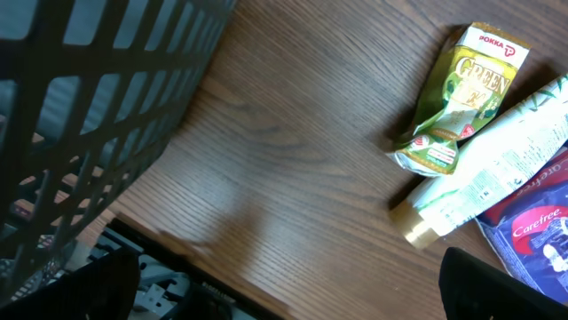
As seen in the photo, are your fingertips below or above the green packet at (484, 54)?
below
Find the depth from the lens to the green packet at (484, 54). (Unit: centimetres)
22.8 centimetres
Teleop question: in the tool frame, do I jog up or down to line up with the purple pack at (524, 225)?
down
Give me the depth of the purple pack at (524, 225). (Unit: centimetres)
25.4 centimetres
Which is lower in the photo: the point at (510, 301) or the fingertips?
the point at (510, 301)
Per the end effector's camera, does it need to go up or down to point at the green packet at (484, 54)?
up
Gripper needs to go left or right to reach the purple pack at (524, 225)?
right
